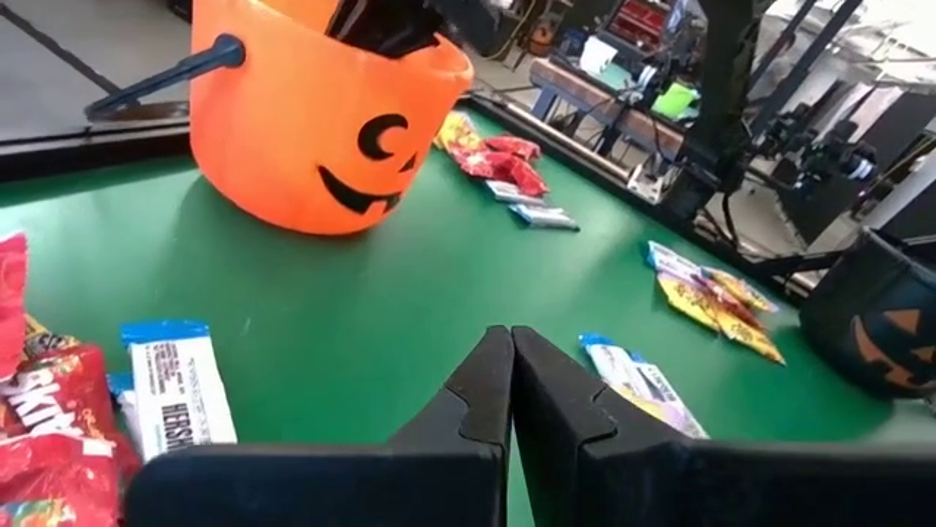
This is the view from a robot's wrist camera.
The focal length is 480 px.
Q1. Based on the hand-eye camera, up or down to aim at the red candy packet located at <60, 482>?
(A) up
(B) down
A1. (B)

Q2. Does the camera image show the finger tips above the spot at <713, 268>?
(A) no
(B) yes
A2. (A)

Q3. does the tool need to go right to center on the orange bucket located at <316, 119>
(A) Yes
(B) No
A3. (B)

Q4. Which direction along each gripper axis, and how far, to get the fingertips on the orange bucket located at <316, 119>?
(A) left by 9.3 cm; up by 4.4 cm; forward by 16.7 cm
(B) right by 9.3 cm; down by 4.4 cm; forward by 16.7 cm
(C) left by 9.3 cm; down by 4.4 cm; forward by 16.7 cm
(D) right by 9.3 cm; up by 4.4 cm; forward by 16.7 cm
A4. (A)

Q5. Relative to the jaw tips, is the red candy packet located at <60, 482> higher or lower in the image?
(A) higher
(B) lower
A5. (B)

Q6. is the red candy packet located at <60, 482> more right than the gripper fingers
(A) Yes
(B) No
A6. (B)

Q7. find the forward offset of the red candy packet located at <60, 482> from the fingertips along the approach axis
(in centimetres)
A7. 2.1 cm

